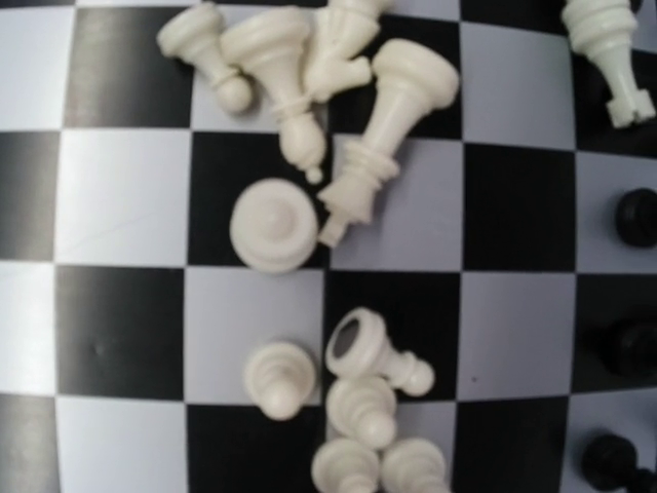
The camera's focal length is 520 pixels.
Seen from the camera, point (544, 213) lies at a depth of 125 mm.
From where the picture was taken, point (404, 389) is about 116 mm away.
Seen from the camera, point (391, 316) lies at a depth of 121 mm.
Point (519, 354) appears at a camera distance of 124 mm.
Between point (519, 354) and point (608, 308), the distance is 28 mm.
